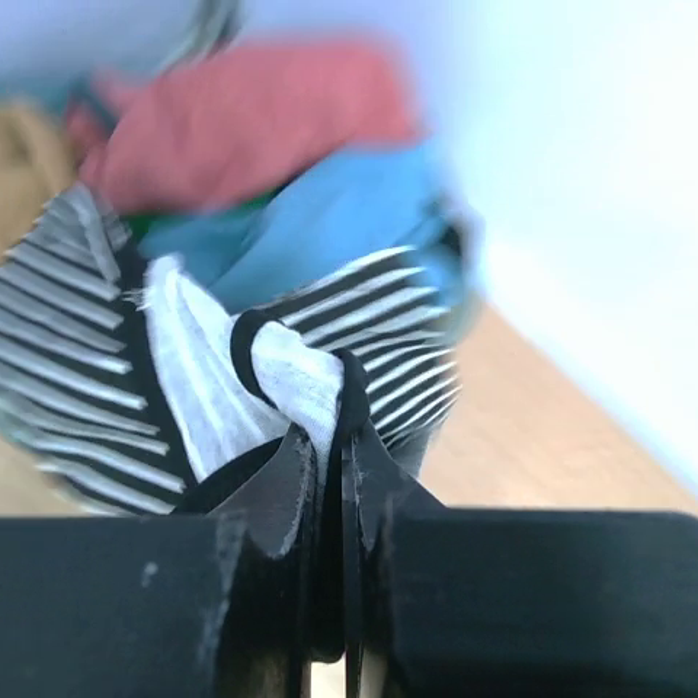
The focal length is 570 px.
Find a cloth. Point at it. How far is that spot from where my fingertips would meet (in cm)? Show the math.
Where the fingertips would meet: pixel (334, 422), depth ≈ 14.9 cm
Cloth: pixel (231, 124), depth ≈ 37.6 cm
Forward = object depth - fingertip depth = 37.6 - 14.9 = 22.7 cm
Right of the fingertips ≈ -7.3 cm
Down from the fingertips ≈ -16.9 cm
Total distance = sqrt(forward^2 + right^2 + down^2) = sqrt(22.7^2 + (-7.3)^2 + (-16.9)^2) = 29.2 cm
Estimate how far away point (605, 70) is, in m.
0.38
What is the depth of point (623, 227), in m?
0.47
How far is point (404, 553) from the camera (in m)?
0.04
